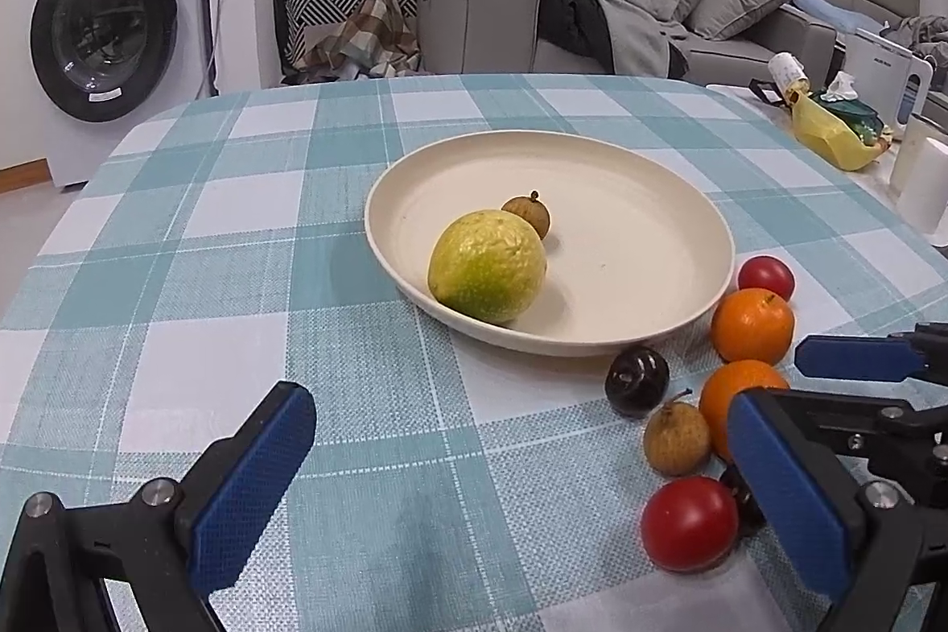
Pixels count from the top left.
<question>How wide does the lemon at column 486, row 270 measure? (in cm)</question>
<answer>4.6 cm or so.</answer>
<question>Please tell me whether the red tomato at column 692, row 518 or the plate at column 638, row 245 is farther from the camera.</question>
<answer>It's the plate.</answer>
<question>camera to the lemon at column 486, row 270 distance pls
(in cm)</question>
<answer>Looks like 19.1 cm.</answer>
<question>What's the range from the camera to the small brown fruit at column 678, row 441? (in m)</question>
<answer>It's about 0.156 m away.</answer>
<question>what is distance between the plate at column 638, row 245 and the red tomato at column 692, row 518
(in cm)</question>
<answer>~17.7 cm</answer>
